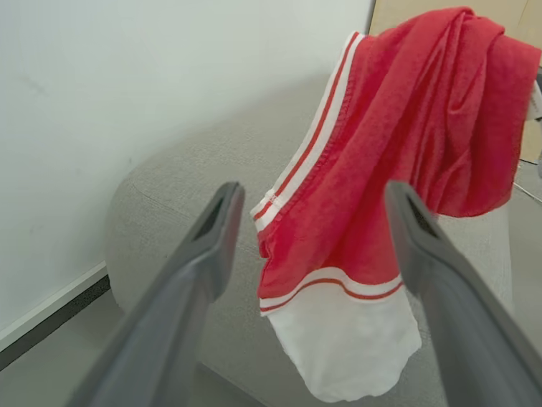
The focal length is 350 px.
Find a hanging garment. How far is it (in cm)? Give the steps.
Position in the image: (419, 126)
Edges: (292, 361), (485, 17)
Span in the image = sqrt((485 - 292)^2 + (361 - 17)^2) = 394 px
Actual span: about 27.6 cm
Distance from the camera = focal length * actual span / span in the image = 350 * 27.6 / 394 = 24.5 cm
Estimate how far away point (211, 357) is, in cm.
47.8
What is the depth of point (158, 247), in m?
0.459
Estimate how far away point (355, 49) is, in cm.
24.3
